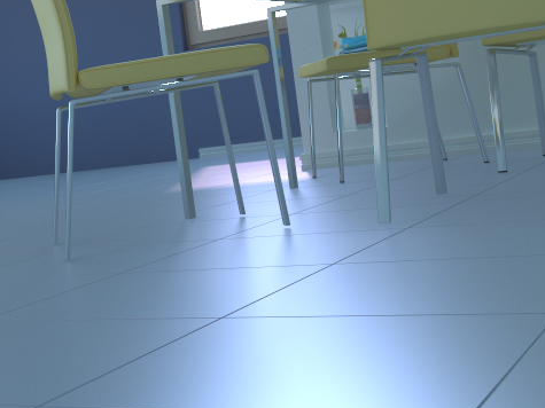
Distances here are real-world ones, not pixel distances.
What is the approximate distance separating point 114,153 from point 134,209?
3965 mm

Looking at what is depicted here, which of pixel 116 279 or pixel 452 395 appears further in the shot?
pixel 116 279

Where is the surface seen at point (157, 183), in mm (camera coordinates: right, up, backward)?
(-485, 84, -4281)

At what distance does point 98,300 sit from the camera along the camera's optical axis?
4.81 ft

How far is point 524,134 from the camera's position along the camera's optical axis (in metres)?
3.57

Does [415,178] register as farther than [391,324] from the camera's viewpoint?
Yes

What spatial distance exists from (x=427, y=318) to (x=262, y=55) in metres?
1.05

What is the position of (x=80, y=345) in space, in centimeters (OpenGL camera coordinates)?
(-22, -16, -117)

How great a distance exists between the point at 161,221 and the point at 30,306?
1086 mm

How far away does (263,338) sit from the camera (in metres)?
1.10

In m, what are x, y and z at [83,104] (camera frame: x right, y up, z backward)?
(-0.43, 0.23, -2.30)

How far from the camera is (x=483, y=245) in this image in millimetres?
1559

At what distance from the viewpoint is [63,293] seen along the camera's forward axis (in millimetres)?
1568

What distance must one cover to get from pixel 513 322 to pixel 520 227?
2.24 ft

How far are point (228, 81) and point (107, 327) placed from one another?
17.5 feet

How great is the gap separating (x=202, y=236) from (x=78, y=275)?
0.42 metres

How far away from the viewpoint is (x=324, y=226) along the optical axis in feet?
6.71

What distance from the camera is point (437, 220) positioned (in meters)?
1.92

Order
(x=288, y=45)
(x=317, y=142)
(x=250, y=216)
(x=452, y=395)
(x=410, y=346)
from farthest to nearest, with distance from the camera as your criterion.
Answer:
(x=288, y=45)
(x=317, y=142)
(x=250, y=216)
(x=410, y=346)
(x=452, y=395)

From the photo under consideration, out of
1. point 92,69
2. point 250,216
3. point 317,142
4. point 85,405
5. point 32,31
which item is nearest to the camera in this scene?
point 85,405

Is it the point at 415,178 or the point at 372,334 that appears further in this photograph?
the point at 415,178

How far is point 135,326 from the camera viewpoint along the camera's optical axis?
125cm

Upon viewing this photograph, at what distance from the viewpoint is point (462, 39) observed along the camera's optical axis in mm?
1974
